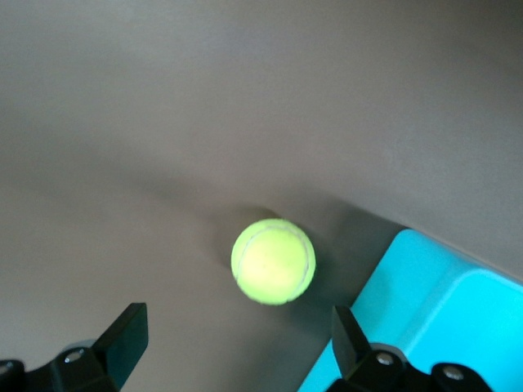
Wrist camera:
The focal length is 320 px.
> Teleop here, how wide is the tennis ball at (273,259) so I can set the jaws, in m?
0.064m
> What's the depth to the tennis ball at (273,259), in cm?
22.8cm
